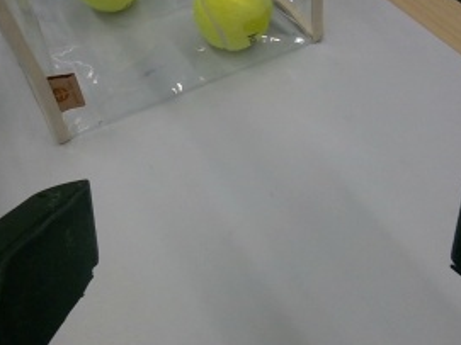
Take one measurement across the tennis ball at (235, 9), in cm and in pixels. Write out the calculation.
True size ≈ 6.3 cm
Edge pixels: (194, 9), (271, 9)
Size in the image = 271 − 194 = 77 px
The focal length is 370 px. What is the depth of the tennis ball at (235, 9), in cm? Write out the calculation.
Depth = focal length × true size / size in the image = 370 × 6.3 / 77 = 30.3 cm
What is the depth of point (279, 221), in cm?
25.2
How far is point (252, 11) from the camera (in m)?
0.296
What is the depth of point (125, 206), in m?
0.256
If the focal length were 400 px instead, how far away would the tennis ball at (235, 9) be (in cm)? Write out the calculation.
Depth = focal length × true size / size in the image = 400 × 6.3 / 77 = 32.7 cm
